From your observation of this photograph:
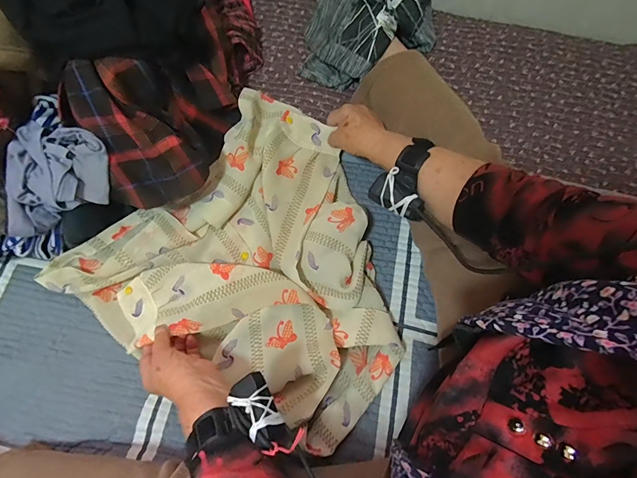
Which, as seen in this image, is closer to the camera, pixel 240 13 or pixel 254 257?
pixel 254 257

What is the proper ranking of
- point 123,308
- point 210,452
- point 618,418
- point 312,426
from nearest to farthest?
point 618,418 < point 210,452 < point 312,426 < point 123,308

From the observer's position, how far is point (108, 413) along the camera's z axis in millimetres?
492

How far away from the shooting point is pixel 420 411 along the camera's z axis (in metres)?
0.36

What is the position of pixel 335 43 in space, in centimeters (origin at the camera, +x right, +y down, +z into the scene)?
(3.0, -34.6, 61.2)

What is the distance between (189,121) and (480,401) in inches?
21.42

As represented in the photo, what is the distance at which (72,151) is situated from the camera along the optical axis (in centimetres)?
46.1

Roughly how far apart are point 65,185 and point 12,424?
35.0 cm

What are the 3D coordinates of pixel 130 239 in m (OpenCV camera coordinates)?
(-0.293, 0.001, 0.539)

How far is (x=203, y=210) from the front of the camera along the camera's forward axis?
555 mm

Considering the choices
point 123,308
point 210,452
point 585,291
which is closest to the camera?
point 585,291

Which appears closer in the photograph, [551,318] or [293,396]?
[551,318]

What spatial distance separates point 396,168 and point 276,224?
0.690 ft

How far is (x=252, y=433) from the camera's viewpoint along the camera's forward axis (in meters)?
0.34

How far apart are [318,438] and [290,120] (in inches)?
19.29

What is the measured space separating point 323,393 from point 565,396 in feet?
0.97

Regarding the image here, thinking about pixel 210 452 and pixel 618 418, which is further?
pixel 210 452

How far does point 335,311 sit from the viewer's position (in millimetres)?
515

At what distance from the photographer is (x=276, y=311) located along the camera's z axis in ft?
1.63

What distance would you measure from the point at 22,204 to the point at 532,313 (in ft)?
2.00

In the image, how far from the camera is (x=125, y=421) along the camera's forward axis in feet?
1.61

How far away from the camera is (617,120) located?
1.859 ft

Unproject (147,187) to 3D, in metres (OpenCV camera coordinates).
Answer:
(-0.249, -0.076, 0.503)
